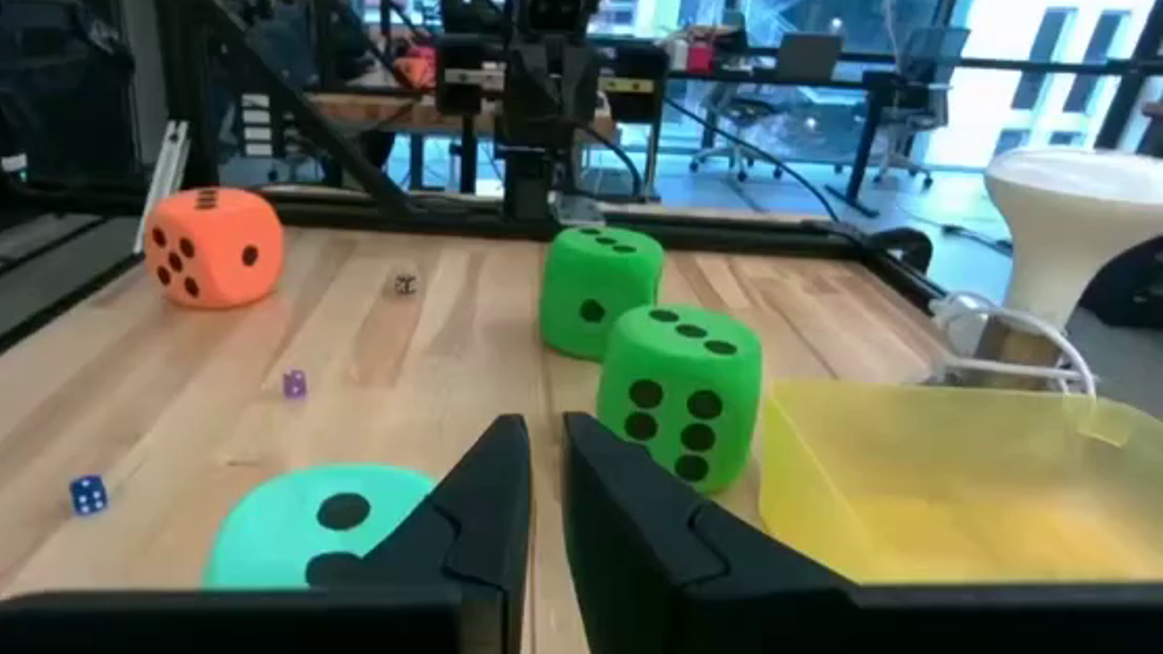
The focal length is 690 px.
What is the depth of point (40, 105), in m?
0.795
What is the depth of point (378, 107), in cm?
170.3
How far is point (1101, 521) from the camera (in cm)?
35.0
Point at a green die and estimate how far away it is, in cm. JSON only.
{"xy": [683, 368], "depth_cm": 33.7}
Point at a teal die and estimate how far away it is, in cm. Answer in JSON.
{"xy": [316, 517], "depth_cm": 22.4}
